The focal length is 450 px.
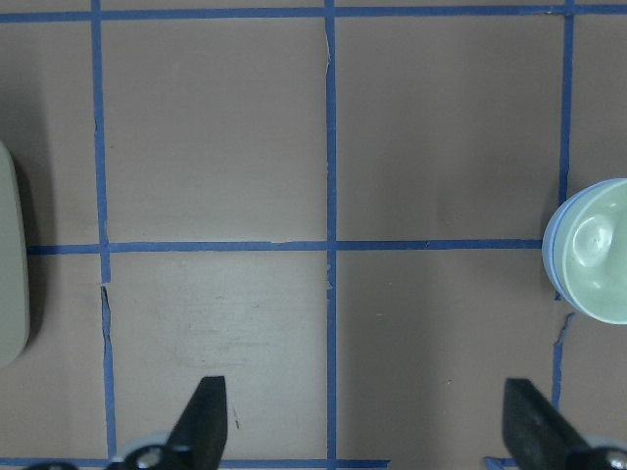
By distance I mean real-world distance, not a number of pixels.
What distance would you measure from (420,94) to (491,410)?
346 millimetres

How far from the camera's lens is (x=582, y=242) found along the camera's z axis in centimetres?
45.7

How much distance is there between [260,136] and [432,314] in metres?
0.263

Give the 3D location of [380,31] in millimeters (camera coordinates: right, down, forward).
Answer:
(66, -210, 464)

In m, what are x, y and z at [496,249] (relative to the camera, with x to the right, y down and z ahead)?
(0.190, 0.013, 0.479)

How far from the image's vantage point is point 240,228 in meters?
0.483

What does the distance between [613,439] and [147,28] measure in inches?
26.05

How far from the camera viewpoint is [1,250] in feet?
1.513

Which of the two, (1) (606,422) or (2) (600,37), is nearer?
(2) (600,37)

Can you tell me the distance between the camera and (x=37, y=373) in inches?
19.72

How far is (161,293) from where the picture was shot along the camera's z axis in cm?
49.1

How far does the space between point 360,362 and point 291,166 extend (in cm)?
22.3

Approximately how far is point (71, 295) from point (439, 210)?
406 mm

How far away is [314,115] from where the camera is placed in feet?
1.548

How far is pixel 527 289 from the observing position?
0.482 meters

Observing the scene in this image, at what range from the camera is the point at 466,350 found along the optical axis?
487 mm

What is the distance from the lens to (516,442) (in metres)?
0.136

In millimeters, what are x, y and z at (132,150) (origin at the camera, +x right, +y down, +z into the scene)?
(-193, -92, 480)

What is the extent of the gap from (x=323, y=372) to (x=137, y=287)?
0.221m
